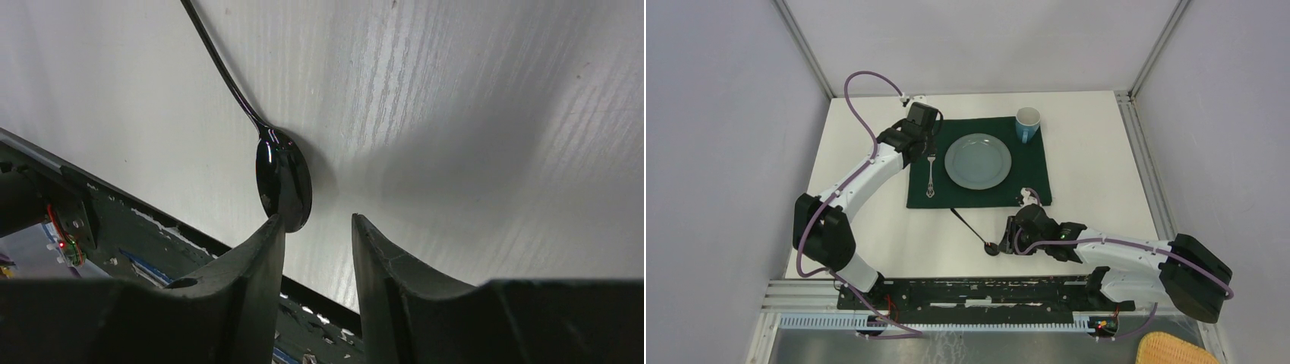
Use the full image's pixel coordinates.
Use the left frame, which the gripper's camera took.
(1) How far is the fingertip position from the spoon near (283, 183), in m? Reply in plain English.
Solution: Around 0.028 meters to the spoon near (283, 183).
